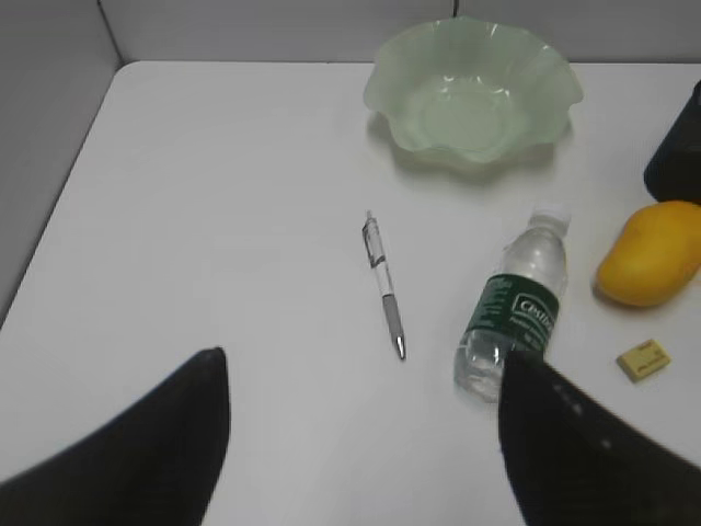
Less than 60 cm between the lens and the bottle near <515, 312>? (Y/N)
Y.
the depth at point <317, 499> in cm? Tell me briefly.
About 37.3 cm.
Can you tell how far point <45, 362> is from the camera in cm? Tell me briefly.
Approximately 43.6 cm.
